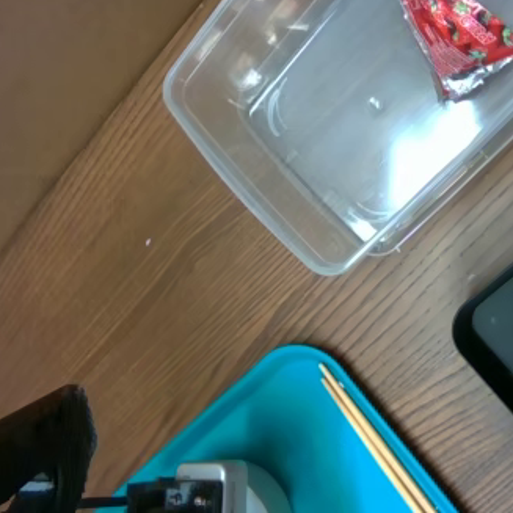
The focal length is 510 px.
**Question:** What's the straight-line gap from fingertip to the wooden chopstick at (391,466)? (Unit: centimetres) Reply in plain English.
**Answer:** Approximately 35.2 cm.

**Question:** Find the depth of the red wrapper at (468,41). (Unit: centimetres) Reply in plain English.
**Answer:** 36.6 cm from the camera.

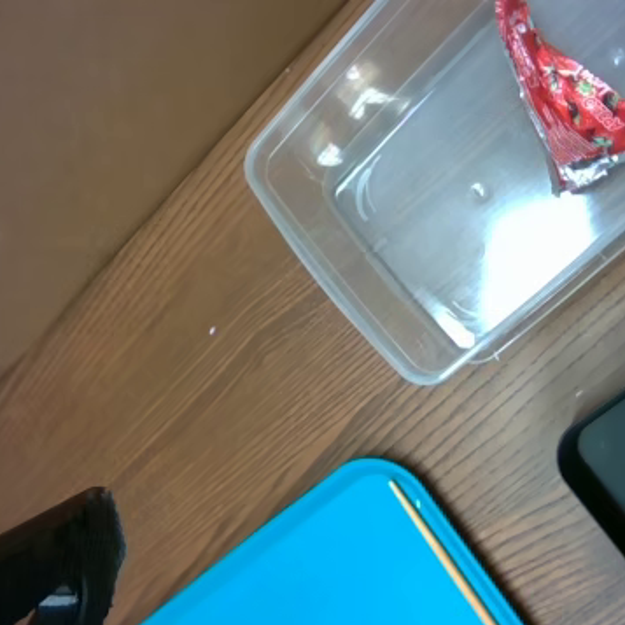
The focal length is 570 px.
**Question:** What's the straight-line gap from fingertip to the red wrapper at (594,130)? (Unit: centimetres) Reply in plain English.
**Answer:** Approximately 33.1 cm.

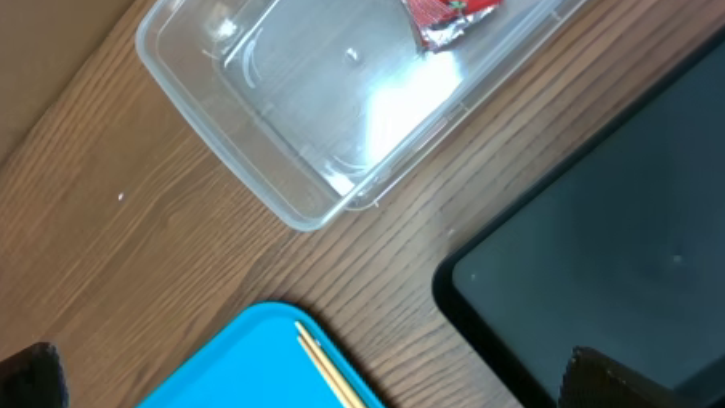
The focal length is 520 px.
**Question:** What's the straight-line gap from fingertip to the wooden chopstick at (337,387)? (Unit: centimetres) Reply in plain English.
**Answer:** Approximately 34.7 cm.

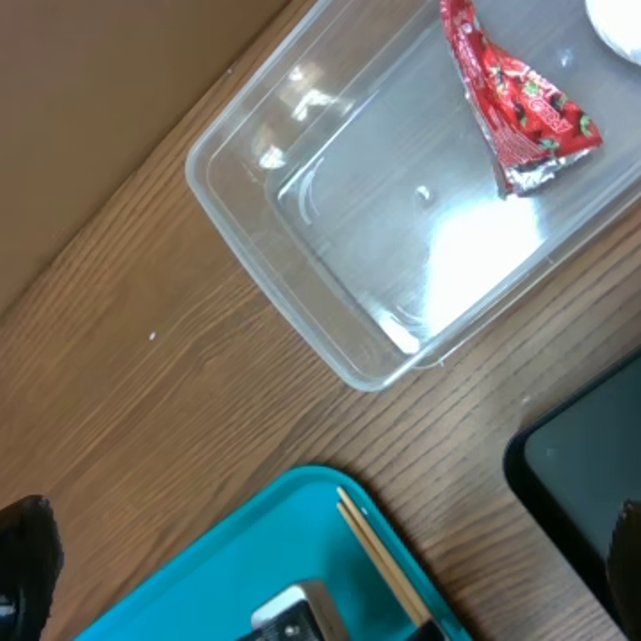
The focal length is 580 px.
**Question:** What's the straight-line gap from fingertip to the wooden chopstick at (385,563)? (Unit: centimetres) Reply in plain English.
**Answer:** Approximately 34.1 cm.

